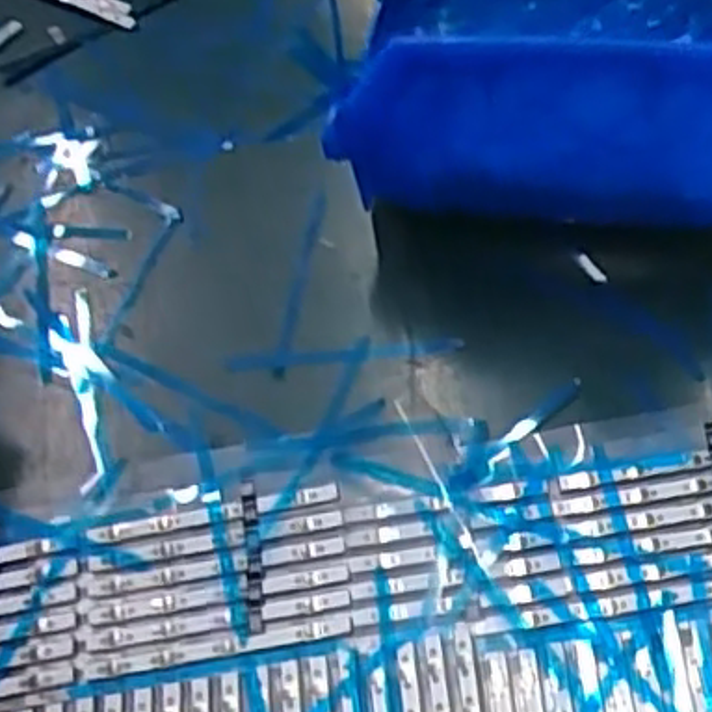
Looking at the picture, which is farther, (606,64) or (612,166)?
(612,166)

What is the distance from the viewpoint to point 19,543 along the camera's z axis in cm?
26.4

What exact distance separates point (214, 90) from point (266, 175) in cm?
3.9

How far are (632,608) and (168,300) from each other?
152mm

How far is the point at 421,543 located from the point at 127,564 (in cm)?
7.0

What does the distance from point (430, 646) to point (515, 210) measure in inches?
4.77

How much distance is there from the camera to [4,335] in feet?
1.001

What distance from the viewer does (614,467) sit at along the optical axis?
24.4 cm

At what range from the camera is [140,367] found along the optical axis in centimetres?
29.0

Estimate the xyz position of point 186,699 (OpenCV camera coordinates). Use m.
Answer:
(-0.037, 0.077, 0.236)

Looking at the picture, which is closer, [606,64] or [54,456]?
[606,64]

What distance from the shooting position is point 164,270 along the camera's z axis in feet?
0.996

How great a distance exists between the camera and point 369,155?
0.271 metres

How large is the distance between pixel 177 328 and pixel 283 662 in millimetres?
101

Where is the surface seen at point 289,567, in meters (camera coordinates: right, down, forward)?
(-0.015, 0.050, 0.246)

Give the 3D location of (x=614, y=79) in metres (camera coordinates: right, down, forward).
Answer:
(0.058, -0.062, 0.233)

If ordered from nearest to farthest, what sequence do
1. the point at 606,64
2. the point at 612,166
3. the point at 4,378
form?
the point at 606,64 → the point at 612,166 → the point at 4,378

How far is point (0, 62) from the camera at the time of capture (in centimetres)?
35.7

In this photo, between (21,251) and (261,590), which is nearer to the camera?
(261,590)

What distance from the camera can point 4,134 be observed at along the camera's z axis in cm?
34.9

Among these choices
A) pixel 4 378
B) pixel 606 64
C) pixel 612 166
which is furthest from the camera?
pixel 4 378

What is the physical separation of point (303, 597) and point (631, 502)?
80mm

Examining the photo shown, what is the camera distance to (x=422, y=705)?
0.223m
